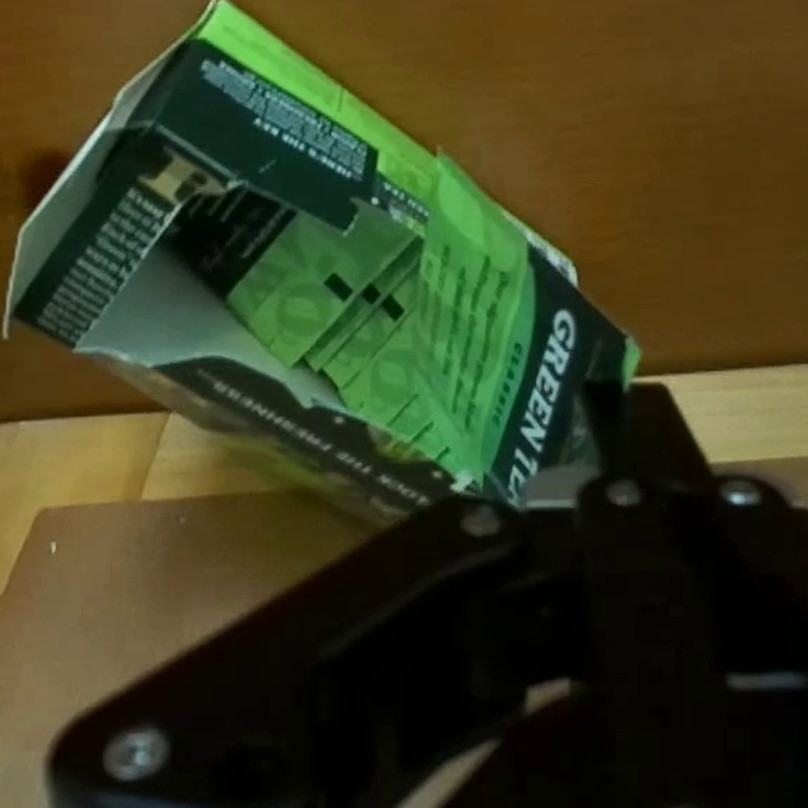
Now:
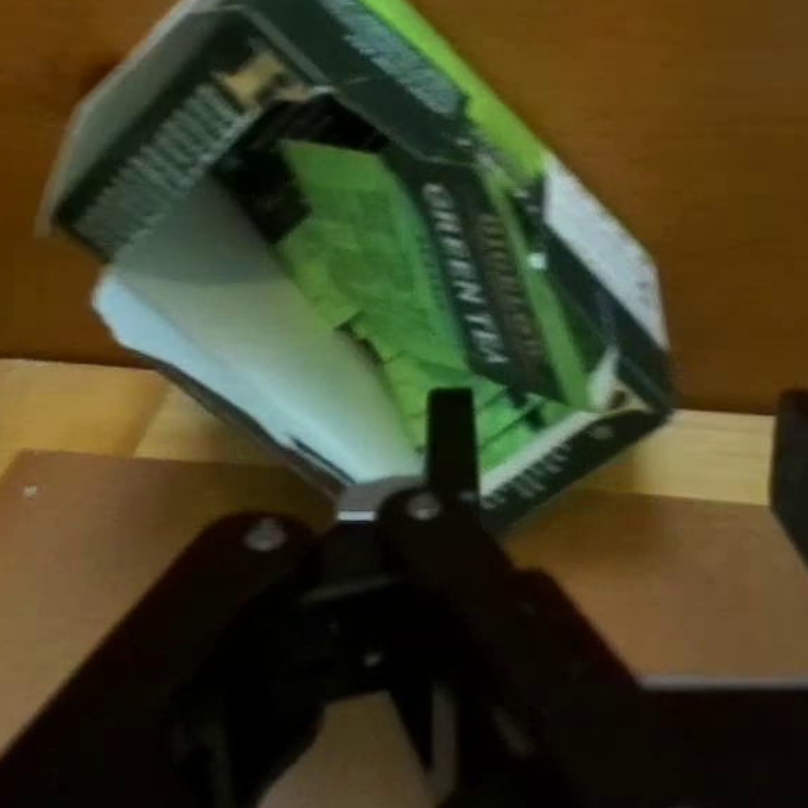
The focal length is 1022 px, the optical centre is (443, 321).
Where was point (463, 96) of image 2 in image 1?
[370, 151]
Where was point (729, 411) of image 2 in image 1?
[680, 373]
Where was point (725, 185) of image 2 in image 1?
[627, 175]
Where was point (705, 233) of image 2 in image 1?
[618, 219]
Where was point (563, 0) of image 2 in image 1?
[444, 36]
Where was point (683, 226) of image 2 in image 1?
[597, 216]
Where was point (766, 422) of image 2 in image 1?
[708, 376]
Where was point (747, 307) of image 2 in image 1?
[671, 277]
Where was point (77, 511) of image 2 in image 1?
[95, 559]
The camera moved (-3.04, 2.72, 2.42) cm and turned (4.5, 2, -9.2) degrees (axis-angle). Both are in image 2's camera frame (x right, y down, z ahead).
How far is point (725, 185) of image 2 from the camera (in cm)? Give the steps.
Match in image 1: (627, 175)
Lens distortion: small
Without the rotation = (627, 175) rotated by (-4.5, -2, 9.2) degrees = (604, 284)
Parallax in x = 604 - 725 = -121 px
Pixels from centre = 604 - 443 = 161 px
Depth = (focal length * move right - pixels from centre * move ahead) / parallax = (1022 * (-3.04) - 161 * 2.42) / (-121) = (-3106.88 - 389.62) / (-121) = -3496.5 / (-121) = 28.9 cm
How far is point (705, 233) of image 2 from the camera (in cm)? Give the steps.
Match in image 1: (618, 219)
Lens distortion: small
Without the rotation = (618, 219) rotated by (-4.5, -2, 9.2) degrees = (589, 326)
Parallax in x = 589 - 705 = -116 px
Pixels from centre = 589 - 443 = 146 px
Depth = (focal length * move right - pixels from centre * move ahead) / parallax = (1022 * (-3.04) - 146 * 2.42) / (-116) = (-3106.88 - 353.32) / (-116) = -3460.2 / (-116) = 29.8 cm
